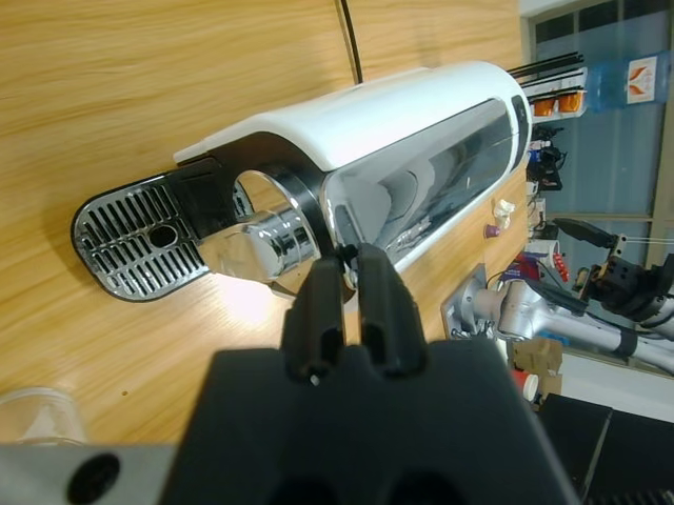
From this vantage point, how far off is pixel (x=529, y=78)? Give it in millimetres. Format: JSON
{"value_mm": 414}

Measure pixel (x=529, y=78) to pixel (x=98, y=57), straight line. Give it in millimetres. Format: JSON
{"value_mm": 478}

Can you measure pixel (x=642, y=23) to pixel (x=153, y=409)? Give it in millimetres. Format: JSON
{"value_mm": 2413}

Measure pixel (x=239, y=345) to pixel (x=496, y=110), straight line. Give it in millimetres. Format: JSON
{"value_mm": 302}

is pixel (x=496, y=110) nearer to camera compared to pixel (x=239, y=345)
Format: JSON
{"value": true}

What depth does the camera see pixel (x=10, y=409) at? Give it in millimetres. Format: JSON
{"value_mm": 210}

